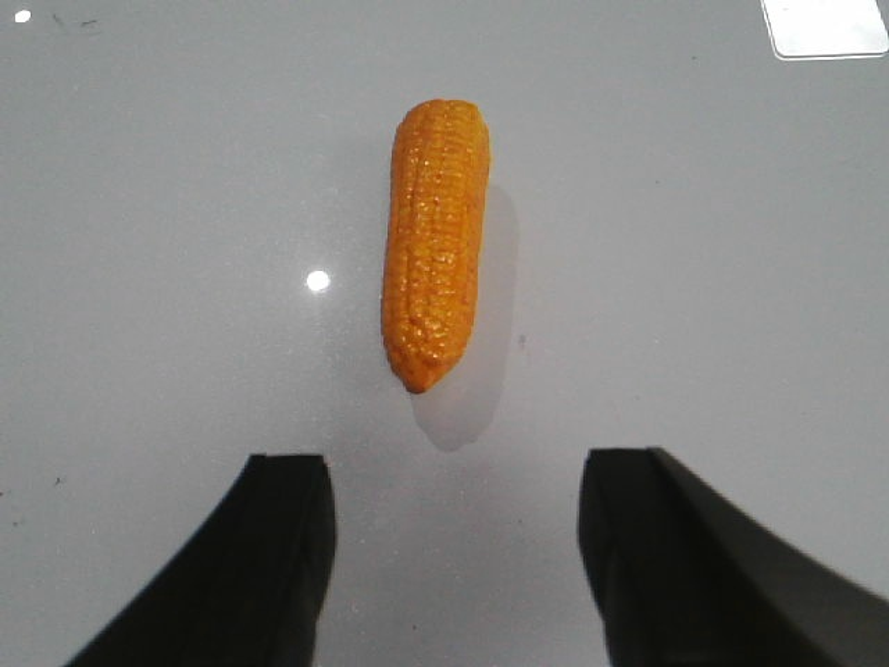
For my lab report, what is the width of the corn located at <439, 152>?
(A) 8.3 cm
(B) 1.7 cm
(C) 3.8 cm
C
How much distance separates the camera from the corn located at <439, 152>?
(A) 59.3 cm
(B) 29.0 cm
B
